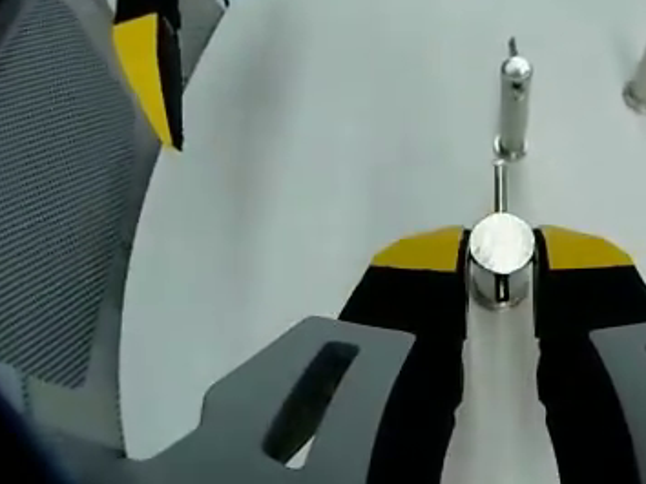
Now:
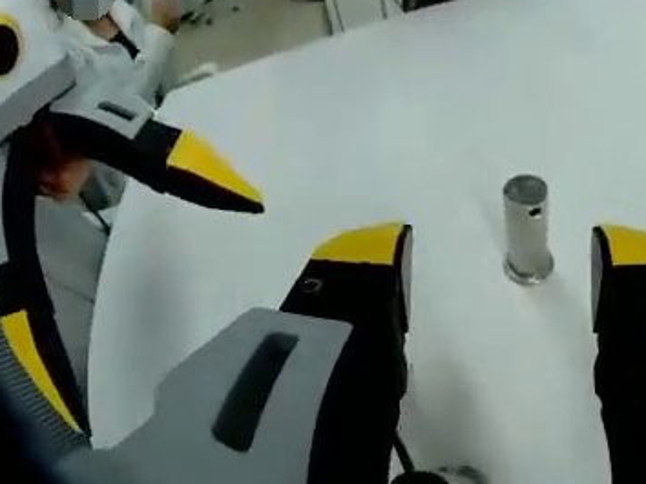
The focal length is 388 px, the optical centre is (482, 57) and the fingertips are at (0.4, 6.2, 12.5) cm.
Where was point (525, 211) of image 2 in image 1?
out of view
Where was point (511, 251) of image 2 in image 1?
[637, 78]
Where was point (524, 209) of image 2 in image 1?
out of view
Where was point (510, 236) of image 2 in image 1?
[642, 62]
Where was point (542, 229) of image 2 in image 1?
out of view
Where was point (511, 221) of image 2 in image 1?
out of view
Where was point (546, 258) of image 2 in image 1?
out of view
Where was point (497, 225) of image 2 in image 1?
[623, 60]
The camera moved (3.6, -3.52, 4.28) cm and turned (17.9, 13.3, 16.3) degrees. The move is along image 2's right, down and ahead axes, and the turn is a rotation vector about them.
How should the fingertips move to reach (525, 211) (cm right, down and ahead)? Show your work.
Match in image 1: out of view, so can't triangulate
Estimated depth ≈ 14.8 cm
Right of the camera ≈ 1.7 cm
Down from the camera ≈ 6.2 cm
From the fingertips = (right, down, depth) - fingertips = (1.7, 6.2, 14.8) - (0.4, 6.2, 12.5) = (1.3, 0.0, 2.3) cm
Is that point where the fingertips would close? no
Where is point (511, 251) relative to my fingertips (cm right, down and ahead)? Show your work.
Match in image 1: (637, 78)
Lens distortion: too large to triangulate
Estimated depth ≈ 16.7 cm
Right of the camera ≈ 1.4 cm
Down from the camera ≈ 9.2 cm
From the fingertips = (right, down, depth) - fingertips = (1.4, 9.2, 16.7) - (0.4, 6.2, 12.5) = (1.0, 3.0, 4.2) cm
Is that point where the fingertips would close? no
